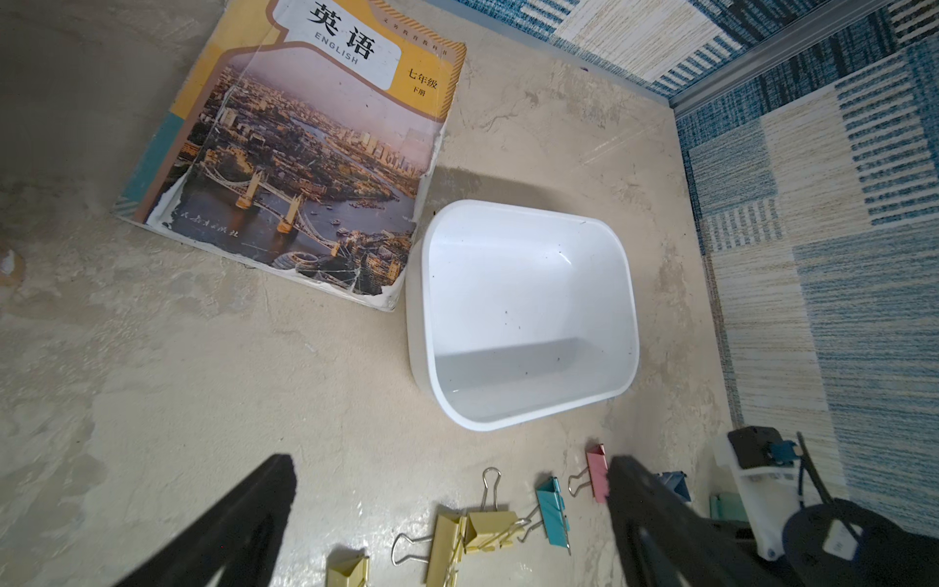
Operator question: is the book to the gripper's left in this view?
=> Yes.
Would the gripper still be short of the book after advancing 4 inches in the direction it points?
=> Yes.
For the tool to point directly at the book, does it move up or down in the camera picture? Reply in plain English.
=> Go up to aim at the book.
